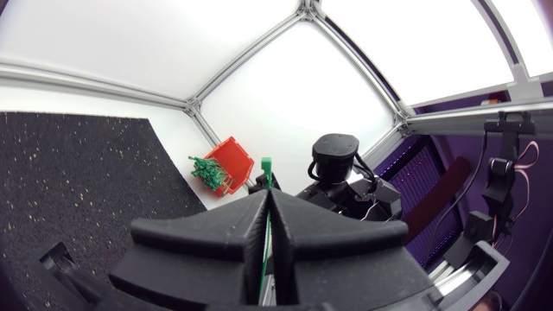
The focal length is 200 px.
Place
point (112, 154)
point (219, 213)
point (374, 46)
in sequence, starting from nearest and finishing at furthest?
point (219, 213) → point (112, 154) → point (374, 46)

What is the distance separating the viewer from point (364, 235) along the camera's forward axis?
0.036 metres

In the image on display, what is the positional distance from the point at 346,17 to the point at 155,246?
854mm

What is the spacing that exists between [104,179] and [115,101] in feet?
0.958

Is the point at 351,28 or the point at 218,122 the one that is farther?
the point at 218,122

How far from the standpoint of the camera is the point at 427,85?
486 mm

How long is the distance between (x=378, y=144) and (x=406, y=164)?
2.058 meters

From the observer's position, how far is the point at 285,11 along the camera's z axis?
756 mm

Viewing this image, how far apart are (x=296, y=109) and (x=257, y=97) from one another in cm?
18.9

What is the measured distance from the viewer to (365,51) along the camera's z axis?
70.1 cm

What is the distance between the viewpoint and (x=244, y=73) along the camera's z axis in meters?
0.880

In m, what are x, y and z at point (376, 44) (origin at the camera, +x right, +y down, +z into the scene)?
(0.413, -0.369, 0.603)

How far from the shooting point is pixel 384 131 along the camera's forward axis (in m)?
0.793

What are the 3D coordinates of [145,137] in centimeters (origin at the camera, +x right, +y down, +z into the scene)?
(-34.5, -0.9, 47.4)

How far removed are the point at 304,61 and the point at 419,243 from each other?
3.288m

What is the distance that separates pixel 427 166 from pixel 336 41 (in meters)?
2.621

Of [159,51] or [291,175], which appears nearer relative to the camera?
[159,51]

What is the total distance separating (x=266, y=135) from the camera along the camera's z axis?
0.880 meters

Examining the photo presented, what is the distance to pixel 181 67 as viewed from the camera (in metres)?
0.652

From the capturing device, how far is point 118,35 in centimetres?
32.9

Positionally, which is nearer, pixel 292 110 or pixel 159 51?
pixel 159 51

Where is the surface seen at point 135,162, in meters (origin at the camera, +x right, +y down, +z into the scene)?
(-0.312, 0.052, 0.382)

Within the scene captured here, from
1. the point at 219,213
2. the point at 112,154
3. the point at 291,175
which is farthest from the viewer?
the point at 291,175
